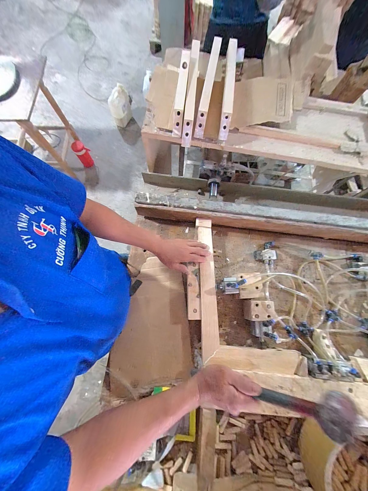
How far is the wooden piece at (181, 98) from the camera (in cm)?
60.4
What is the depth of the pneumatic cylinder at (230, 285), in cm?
58.7
